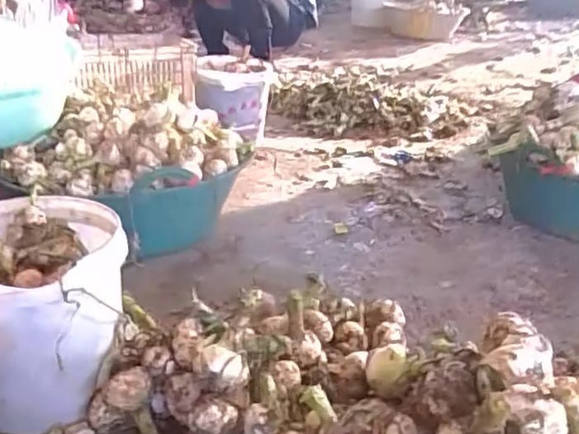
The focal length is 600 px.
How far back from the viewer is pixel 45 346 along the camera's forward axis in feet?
2.305

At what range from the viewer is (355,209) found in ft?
4.780

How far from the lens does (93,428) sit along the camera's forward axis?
0.743m

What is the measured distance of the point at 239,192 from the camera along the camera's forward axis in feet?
4.981

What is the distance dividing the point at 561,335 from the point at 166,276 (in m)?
0.700

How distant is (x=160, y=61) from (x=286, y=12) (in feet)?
2.276

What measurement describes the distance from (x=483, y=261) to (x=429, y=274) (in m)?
0.136

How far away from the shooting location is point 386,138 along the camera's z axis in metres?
1.974

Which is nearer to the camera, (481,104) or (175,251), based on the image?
(175,251)

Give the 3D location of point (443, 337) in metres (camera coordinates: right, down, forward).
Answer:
(0.173, 0.137, 0.682)

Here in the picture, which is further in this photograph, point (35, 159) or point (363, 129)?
point (363, 129)

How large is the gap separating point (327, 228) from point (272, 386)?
68.2 cm

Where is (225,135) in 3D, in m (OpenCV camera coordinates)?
(-0.144, -0.179, 1.332)

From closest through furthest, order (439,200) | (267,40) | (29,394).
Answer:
(29,394), (439,200), (267,40)

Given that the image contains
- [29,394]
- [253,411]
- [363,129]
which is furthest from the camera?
[363,129]

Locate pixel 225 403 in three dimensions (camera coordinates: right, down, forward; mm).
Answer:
(-73, 210, 664)

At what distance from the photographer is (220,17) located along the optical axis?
2.636 metres

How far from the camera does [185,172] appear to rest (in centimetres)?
108.3

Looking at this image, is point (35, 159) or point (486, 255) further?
point (486, 255)

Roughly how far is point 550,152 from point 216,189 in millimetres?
680

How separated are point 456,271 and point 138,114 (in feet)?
2.329

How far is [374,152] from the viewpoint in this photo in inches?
72.05

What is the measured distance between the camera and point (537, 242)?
1308 mm
